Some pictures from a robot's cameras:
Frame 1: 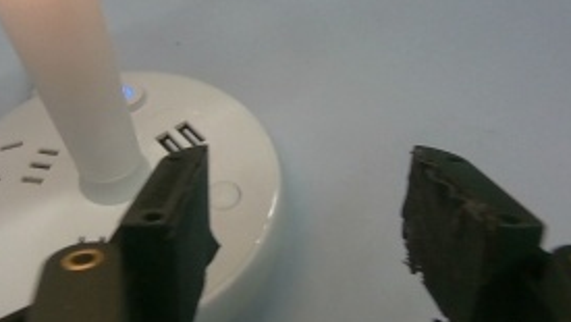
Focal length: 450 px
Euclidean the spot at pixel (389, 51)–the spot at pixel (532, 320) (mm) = 205
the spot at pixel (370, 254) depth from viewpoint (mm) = 175
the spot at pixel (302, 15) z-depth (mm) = 275
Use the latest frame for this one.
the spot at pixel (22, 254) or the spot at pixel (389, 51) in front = spot at pixel (22, 254)
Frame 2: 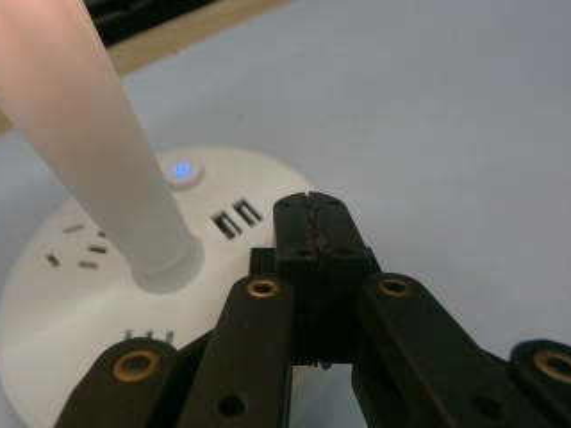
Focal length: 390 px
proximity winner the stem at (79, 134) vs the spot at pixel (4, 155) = stem at (79, 134)
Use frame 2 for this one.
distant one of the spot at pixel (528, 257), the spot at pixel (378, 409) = spot at pixel (528, 257)
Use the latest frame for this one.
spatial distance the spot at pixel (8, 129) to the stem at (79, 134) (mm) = 222
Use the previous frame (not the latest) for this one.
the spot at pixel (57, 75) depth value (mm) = 106
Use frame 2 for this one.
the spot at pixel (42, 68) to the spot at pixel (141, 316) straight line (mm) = 76
